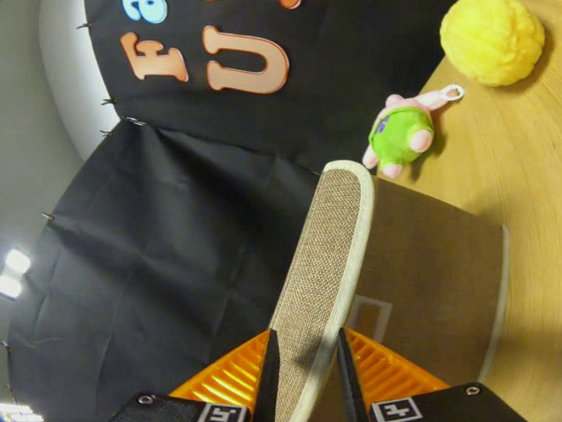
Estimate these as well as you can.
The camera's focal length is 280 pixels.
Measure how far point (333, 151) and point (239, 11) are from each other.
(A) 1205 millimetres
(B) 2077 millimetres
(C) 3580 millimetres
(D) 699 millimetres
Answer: D
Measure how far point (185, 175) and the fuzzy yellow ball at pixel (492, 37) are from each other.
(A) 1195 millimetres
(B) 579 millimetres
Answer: A
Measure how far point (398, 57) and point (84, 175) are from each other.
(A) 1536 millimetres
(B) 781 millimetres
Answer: A
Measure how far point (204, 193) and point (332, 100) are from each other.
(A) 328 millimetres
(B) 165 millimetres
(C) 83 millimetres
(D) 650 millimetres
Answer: D
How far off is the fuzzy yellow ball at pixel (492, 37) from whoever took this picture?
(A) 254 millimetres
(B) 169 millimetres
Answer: B
